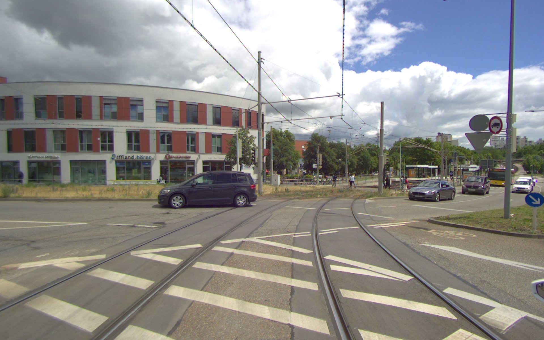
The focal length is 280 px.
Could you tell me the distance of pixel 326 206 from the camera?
44.9ft

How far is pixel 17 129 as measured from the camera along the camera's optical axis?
1395 inches

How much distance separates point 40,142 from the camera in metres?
35.2

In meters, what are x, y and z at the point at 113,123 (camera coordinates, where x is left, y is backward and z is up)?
(20.77, -36.00, 5.95)

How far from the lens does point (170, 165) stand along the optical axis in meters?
38.5

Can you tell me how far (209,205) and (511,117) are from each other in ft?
40.2

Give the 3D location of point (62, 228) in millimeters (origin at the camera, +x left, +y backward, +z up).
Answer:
(5805, -7642, -1479)

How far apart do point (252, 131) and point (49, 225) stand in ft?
126

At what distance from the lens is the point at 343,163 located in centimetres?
5595

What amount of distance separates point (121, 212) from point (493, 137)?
1372 cm

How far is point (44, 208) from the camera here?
37.8ft

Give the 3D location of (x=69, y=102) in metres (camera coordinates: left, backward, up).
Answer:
(25.83, -35.20, 8.48)

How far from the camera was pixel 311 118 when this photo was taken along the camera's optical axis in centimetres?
2014

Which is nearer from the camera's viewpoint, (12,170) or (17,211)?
(17,211)

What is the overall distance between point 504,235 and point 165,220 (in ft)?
33.3

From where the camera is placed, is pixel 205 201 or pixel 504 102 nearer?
pixel 504 102

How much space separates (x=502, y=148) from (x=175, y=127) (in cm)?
3631

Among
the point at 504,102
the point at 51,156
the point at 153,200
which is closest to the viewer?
the point at 504,102

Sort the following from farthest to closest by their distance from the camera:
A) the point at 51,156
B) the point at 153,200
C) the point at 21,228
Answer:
the point at 51,156 > the point at 153,200 > the point at 21,228

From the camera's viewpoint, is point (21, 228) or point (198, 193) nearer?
point (21, 228)

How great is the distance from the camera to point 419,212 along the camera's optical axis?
12674 millimetres

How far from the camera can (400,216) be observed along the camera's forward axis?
11065mm

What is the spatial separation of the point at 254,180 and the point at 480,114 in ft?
30.3
